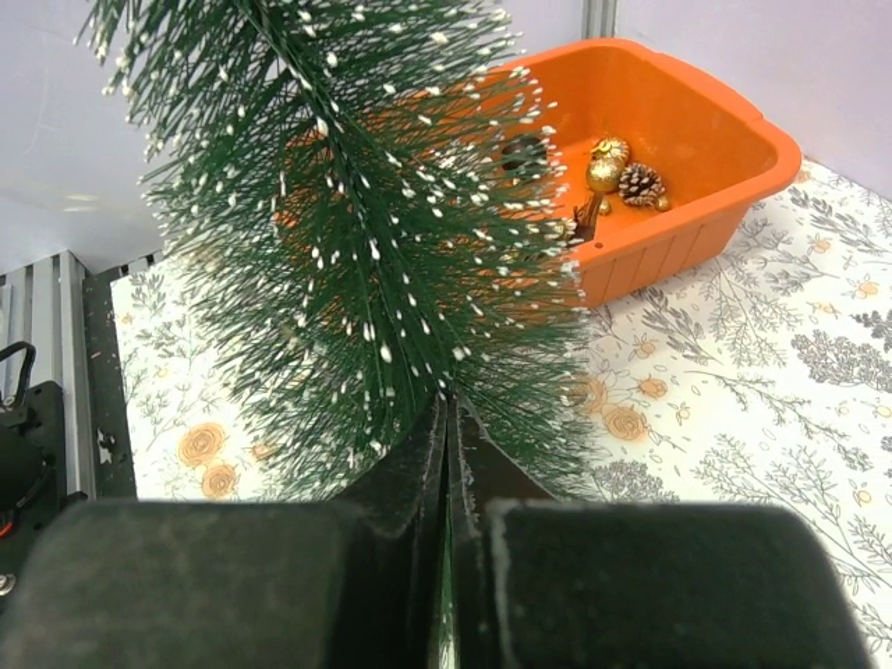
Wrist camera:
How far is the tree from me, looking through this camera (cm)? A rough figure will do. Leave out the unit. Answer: 14
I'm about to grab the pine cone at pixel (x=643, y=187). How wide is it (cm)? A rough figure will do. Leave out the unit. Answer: 4
